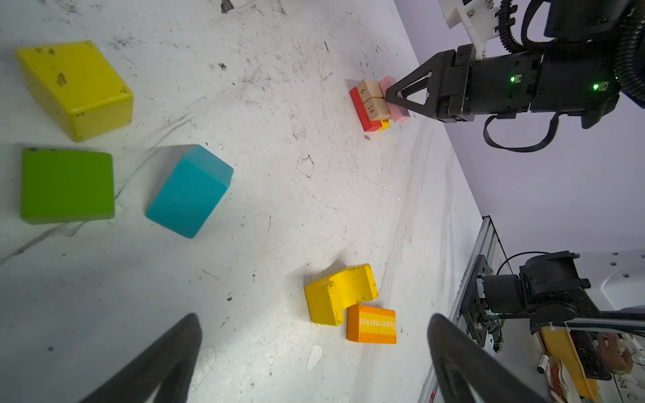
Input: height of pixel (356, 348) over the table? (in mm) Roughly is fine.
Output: It's 0 mm up.
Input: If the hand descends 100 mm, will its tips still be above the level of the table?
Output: nope
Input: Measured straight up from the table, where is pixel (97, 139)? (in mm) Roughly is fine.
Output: It's 0 mm up.
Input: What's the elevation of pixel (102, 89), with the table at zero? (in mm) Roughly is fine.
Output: It's 29 mm up.
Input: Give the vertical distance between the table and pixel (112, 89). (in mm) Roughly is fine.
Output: Its height is 29 mm.
